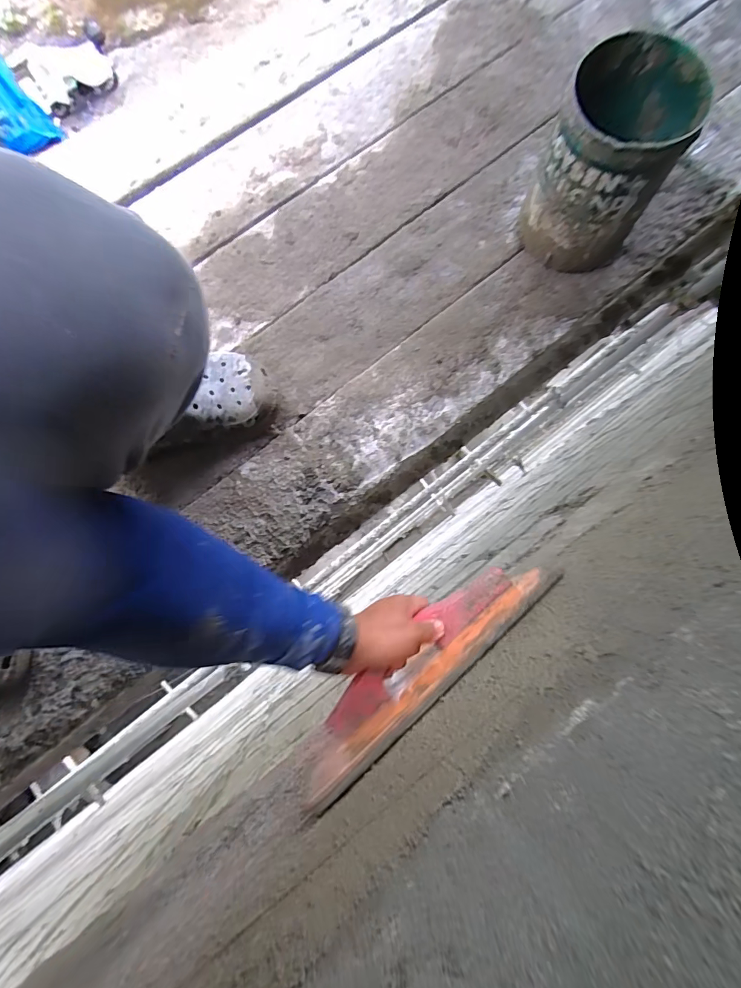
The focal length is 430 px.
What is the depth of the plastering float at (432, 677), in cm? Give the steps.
Edge pixels: (304, 810), (548, 568)
Real span: about 36.7 cm
Span in pixels = sqrt((548 - 304)^2 + (810 - 568)^2) = 344 px
Distance = focal length * real span / span in pixels = 430 * 36.7 / 344 = 45.9 cm
